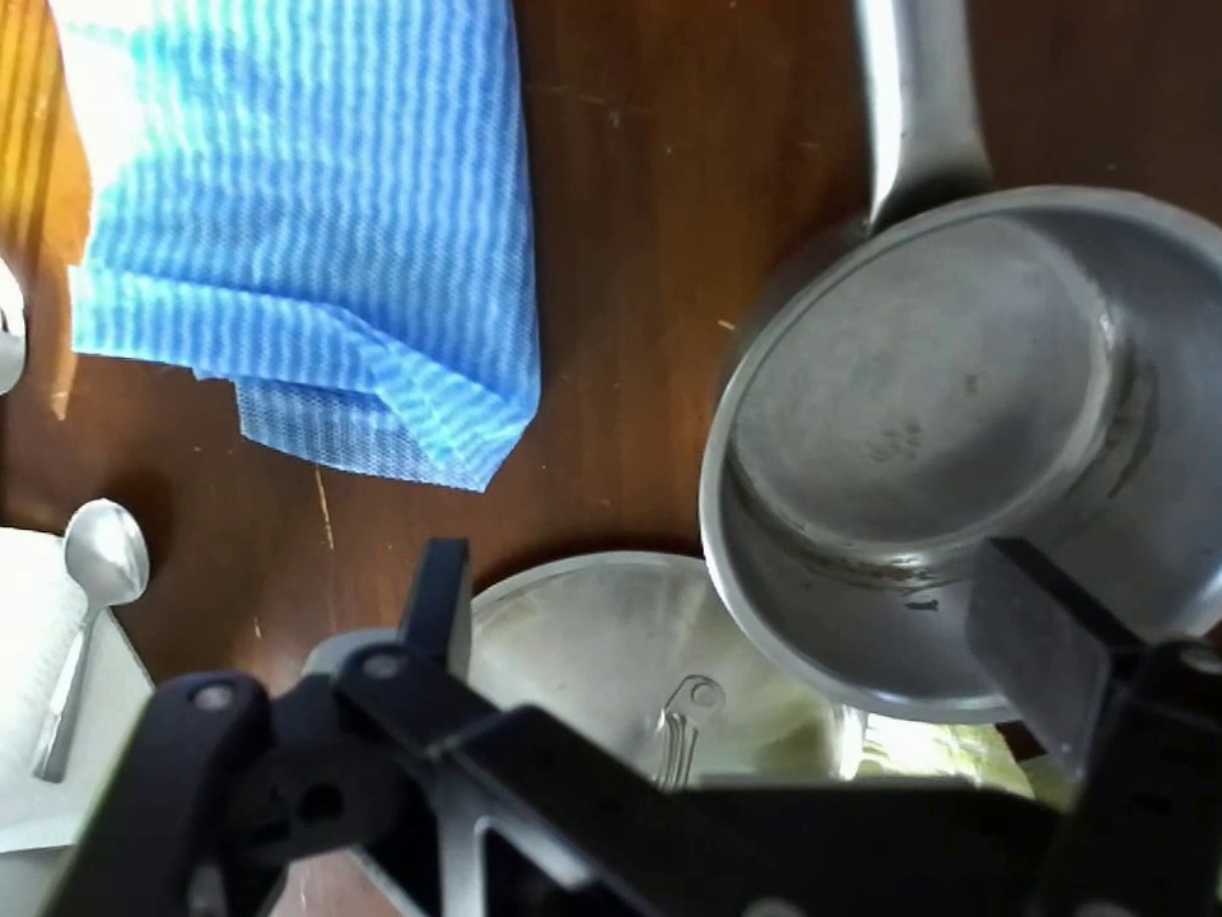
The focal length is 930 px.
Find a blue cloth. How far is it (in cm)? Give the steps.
Location: (313, 217)
Endpoints: (89, 245), (533, 245)
Size in pixels = 533 − 89 = 444 px
Actual size ≈ 14.2 cm
Depth = focal length × actual size ÷ size in pixels = 930 × 14.2 ÷ 444 = 29.7 cm
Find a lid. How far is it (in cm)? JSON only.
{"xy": [581, 656], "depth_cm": 36.5}
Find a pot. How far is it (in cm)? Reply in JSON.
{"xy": [1001, 432], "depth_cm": 31.8}
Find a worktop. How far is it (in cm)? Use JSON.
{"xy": [625, 292], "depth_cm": 31.1}
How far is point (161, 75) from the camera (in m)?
0.278
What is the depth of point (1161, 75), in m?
0.276
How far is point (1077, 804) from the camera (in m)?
0.084
